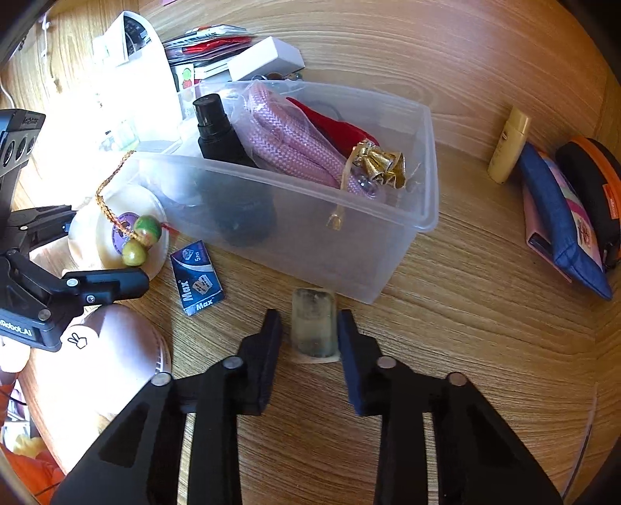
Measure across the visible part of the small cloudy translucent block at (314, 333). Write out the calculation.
Actual size ≈ 4.0 cm
Edge pixels: (311, 288), (316, 363)
Apparent size = √((316 - 311)² + (363 - 288)²) = 75 px
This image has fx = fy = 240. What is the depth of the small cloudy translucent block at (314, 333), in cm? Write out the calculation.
Depth = focal length · actual size / apparent size = 240 · 4.0 / 75 = 12.8 cm
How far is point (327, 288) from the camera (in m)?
0.14
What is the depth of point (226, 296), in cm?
13.9
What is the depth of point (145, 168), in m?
0.11
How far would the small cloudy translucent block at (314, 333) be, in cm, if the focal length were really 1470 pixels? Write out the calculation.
Depth = focal length · actual size / apparent size = 1470 · 4.0 / 75 = 78.4 cm
